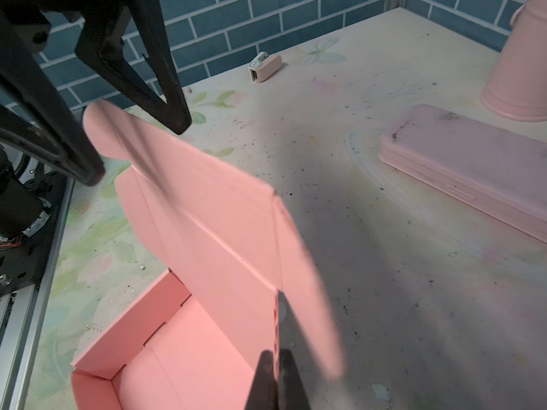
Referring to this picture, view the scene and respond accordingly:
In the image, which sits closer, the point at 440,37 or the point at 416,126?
the point at 416,126

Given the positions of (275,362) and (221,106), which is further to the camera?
(221,106)

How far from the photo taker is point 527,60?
290 millimetres

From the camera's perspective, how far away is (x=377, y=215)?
0.278m

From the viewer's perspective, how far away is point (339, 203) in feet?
0.970

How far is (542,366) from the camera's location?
0.586 feet

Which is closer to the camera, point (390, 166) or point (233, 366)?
point (233, 366)

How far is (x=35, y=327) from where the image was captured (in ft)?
0.888

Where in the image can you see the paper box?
[212,218]

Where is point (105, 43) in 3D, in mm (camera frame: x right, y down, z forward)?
(-96, -86, 149)

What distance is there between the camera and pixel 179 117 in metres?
0.153

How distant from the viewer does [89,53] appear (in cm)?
15.2

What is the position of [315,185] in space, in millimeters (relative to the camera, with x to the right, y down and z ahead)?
(54, -22, 318)

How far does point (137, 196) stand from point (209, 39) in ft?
1.631

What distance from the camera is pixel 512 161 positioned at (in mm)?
252

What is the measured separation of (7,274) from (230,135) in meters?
0.340

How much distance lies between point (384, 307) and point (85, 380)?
0.261 m

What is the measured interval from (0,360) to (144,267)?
16.5 centimetres
